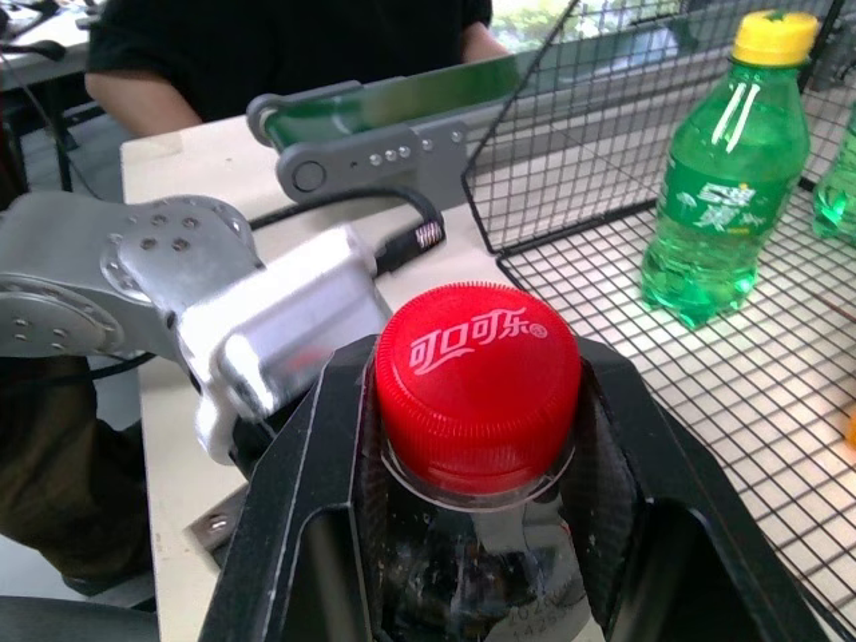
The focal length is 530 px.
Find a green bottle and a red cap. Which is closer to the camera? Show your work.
Green bottle: at (722, 175), depth ≈ 24.5 cm
Red cap: at (478, 381), depth ≈ 7.1 cm
Comparison: 7.1 < 24.5
Answer: red cap
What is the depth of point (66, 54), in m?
1.019
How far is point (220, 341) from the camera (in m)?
0.116
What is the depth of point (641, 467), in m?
0.061
